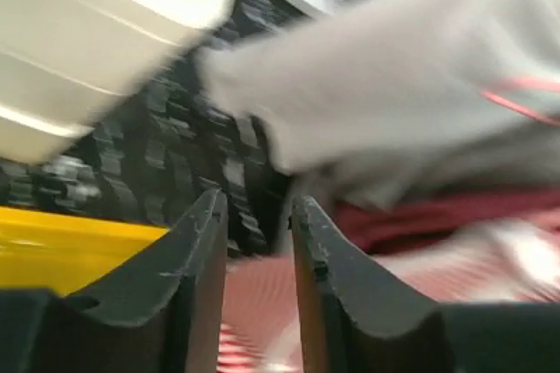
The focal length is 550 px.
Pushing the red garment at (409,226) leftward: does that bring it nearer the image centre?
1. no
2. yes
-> 2. yes
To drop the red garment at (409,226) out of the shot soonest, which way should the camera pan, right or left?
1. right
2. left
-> 2. left
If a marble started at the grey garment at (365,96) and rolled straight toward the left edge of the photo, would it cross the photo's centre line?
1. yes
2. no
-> 1. yes
